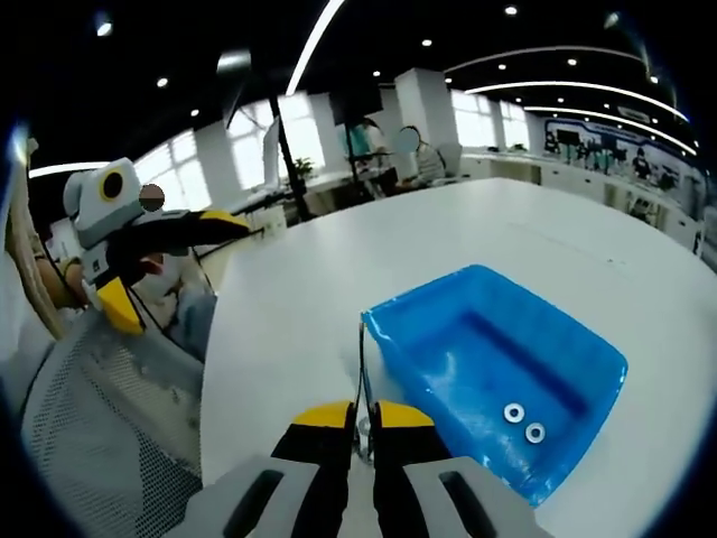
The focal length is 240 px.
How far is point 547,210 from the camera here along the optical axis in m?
0.454

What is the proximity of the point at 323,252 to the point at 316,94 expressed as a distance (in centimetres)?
453.4

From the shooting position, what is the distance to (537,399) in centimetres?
12.3

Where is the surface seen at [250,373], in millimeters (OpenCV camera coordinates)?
(-113, 88, 210)

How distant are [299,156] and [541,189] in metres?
4.016

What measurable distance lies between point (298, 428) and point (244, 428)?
13.1cm

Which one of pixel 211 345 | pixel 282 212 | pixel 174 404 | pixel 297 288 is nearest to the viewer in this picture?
pixel 174 404

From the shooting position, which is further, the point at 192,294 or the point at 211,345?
the point at 192,294

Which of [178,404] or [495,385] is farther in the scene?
[178,404]

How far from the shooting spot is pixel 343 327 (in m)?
0.248

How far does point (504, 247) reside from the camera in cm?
32.9

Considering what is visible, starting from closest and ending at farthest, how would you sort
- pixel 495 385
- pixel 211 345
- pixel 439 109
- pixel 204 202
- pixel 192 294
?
pixel 495 385
pixel 211 345
pixel 192 294
pixel 439 109
pixel 204 202

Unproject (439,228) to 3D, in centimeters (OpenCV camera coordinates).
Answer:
(15.5, -11.7, 44.0)

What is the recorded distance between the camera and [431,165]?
1.847 m

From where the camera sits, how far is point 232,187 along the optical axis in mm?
3419

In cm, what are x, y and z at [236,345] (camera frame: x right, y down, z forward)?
(-15.0, 7.0, 25.1)

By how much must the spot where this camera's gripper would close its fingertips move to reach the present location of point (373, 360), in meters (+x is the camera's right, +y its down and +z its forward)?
(0.007, 0.003, 0.076)

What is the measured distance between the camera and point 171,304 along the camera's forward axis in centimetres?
71.5

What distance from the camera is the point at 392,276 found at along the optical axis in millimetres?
316

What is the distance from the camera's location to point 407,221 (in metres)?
0.510

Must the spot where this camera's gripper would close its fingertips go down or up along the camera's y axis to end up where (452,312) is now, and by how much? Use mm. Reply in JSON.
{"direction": "up", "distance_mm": 39}

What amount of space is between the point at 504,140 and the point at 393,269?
6622 mm

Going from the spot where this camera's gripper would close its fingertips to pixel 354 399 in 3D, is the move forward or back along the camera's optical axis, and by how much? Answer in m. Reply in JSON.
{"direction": "forward", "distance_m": 0.044}

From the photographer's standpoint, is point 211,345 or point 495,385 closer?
point 495,385

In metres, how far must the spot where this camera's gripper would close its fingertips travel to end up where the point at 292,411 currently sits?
0.083

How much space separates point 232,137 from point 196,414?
4454 mm

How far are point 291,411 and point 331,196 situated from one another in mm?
2862
